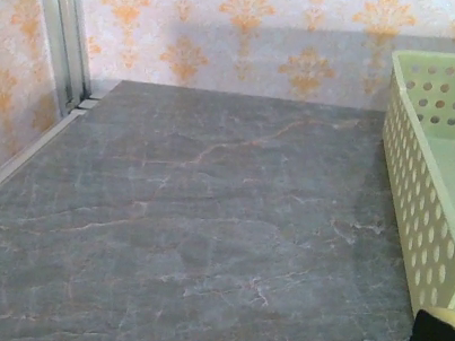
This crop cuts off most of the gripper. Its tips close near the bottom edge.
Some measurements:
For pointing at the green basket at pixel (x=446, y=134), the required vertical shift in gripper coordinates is down.
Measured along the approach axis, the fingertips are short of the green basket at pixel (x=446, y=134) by 33cm.
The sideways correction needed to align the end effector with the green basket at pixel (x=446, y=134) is 24cm to the right.
